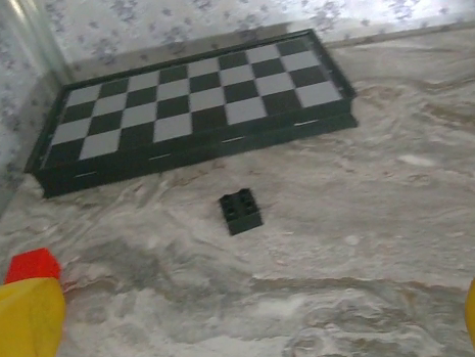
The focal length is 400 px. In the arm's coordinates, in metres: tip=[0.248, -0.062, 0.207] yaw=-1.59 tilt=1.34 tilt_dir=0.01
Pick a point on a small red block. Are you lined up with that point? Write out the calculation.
Small red block: at (38, 262)
Where the gripper would land if lowered straight down: below the picture
Offset right in the picture ≈ -0.213 m
Offset up in the picture ≈ 0.149 m
Picture right, in the arm's axes = (cos(yaw), sin(yaw)) = (cos(-1.59), sin(-1.59)) = (-0.019, -1.000)
Picture up, in the arm's axes = (-sin(yaw), cos(yaw)) = (1.000, -0.019)
Move = offset right · picture right + offset up · picture up = -0.213 · (-0.019, -1.000) + 0.149 · (1.000, -0.019) = (0.153, 0.210) m
Goal = tip + move = (0.248, -0.062) + (0.153, 0.210) = (0.401, 0.148) m
Distance to move = √(0.153² + 0.210²) = 0.260 m
Lined up (within 0.02 m)? 0.260 ≥ 0.02, so no
